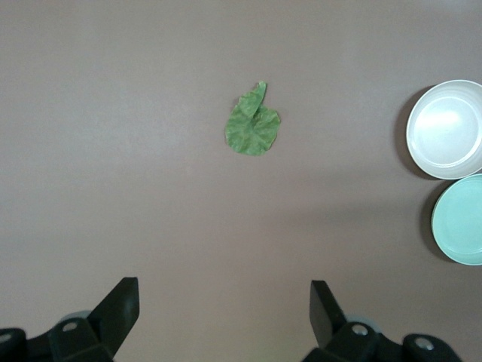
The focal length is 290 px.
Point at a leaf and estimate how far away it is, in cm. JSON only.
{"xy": [253, 124], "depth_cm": 59.8}
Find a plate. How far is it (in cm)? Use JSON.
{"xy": [444, 126], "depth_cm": 60.1}
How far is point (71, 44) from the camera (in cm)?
57.7
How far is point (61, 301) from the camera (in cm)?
64.8
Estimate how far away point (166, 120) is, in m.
0.599
